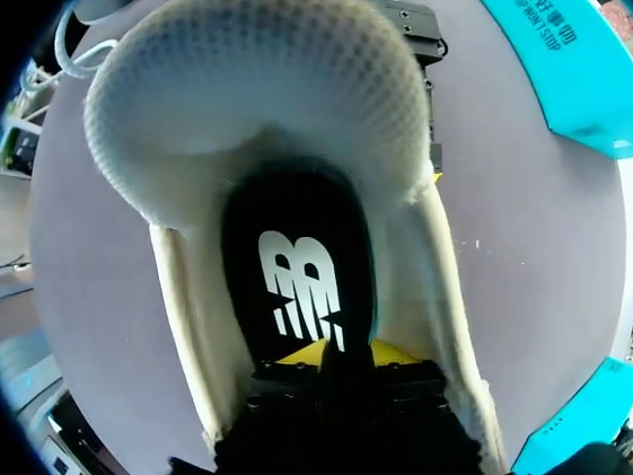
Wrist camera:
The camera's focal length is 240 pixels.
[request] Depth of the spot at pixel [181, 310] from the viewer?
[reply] 7.6cm.
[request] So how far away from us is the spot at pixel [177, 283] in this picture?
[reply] 7.7cm, roughly.
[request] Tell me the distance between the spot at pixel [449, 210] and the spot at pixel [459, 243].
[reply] Estimated: 2.3cm.
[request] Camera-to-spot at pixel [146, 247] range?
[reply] Estimated at 13.1cm.
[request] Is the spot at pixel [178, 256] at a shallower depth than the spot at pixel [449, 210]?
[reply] Yes
